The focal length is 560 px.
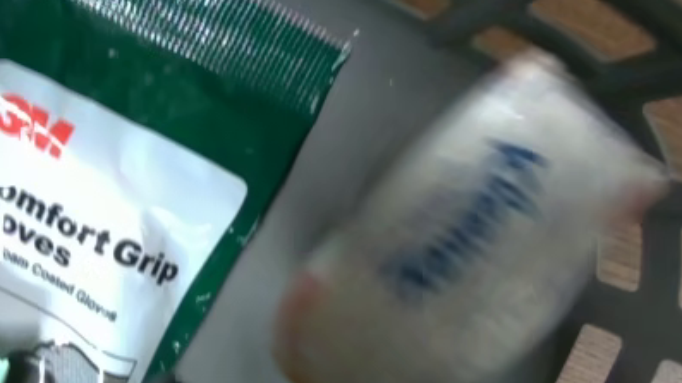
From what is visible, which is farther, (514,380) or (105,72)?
(514,380)

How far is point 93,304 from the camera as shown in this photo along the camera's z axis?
0.393 ft

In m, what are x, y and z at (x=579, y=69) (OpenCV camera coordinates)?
(0.046, -0.023, 0.110)

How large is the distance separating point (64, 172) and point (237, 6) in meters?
0.053

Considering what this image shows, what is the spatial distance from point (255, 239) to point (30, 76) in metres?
0.061

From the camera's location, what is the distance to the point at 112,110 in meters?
0.120

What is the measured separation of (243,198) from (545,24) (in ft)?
0.238

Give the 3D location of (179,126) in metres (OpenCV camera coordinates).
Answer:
(-0.036, -0.015, 0.124)

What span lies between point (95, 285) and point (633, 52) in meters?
0.115

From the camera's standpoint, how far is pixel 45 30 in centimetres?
11.7

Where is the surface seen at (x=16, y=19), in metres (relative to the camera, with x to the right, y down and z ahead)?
(-0.069, -0.037, 0.116)

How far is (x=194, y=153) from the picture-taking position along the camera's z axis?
125 millimetres

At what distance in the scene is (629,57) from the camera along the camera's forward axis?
0.320 ft

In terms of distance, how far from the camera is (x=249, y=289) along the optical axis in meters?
0.137

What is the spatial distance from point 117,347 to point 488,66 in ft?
0.343

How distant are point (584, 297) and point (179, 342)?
0.098 meters

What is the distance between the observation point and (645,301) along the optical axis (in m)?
0.119

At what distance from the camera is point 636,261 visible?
122 millimetres

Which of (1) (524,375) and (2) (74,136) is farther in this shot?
(1) (524,375)

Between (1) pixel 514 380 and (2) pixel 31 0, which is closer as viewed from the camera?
(2) pixel 31 0

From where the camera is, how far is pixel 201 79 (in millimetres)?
125
